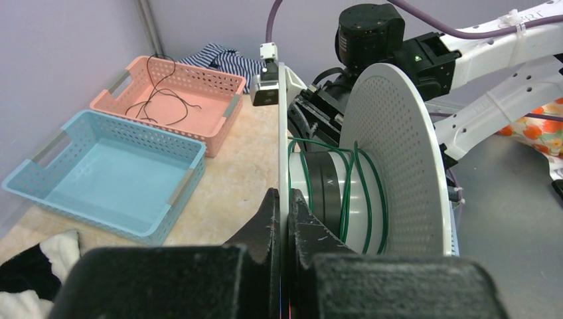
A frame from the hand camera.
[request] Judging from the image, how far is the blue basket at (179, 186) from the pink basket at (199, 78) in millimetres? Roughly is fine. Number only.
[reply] 346
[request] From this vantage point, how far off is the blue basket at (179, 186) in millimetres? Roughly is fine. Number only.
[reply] 510
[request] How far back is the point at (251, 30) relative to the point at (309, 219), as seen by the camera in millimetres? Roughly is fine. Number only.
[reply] 691
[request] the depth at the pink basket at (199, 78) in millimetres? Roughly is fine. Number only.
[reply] 739
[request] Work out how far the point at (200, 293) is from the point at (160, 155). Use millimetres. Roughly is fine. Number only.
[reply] 668
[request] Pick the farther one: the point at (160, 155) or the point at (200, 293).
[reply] point at (160, 155)
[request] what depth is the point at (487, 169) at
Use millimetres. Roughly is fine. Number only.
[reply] 685
